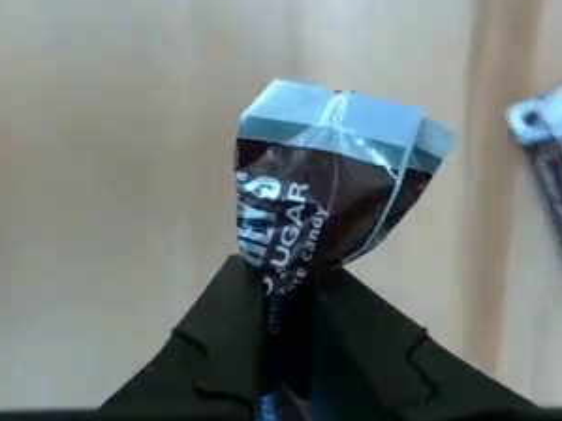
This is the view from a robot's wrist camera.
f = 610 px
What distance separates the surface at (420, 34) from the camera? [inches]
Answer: It's 7.3 in away.
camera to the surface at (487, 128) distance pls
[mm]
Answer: The depth is 197 mm.
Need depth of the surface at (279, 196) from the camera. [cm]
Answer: Around 9.3 cm.
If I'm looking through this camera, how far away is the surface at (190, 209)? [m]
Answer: Approximately 0.185 m.
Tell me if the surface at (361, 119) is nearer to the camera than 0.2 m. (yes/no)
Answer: Yes
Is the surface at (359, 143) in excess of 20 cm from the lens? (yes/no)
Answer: No
